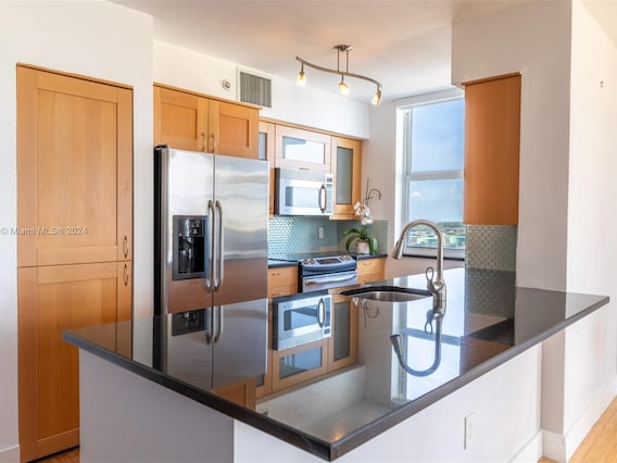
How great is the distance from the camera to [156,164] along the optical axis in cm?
289

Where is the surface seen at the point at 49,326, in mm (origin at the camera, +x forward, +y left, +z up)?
(2480, 1388, -509)

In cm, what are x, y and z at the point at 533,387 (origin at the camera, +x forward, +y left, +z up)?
(255, -121, -84)

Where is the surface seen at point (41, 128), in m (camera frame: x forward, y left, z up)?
(2.42, 1.40, 0.54)

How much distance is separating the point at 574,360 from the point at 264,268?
6.72 ft

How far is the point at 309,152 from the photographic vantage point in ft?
15.2

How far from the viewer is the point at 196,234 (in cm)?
301

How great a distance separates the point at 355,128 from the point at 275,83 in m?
1.22

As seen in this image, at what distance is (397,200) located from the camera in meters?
5.09

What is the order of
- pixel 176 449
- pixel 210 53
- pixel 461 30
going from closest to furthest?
pixel 176 449
pixel 461 30
pixel 210 53

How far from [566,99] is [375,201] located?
9.07 feet

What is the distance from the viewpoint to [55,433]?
8.28 ft

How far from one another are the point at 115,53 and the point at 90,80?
24cm

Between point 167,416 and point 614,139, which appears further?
point 614,139

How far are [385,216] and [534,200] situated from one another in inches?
98.7

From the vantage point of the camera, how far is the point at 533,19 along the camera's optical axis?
8.86 feet

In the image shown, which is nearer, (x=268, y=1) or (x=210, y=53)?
(x=268, y=1)

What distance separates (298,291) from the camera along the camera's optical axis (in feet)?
13.5

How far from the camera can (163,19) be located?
115 inches

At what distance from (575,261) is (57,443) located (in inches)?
120

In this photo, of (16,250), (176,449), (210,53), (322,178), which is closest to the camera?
(176,449)

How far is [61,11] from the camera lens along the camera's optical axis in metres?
2.48

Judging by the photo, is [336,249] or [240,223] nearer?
[240,223]
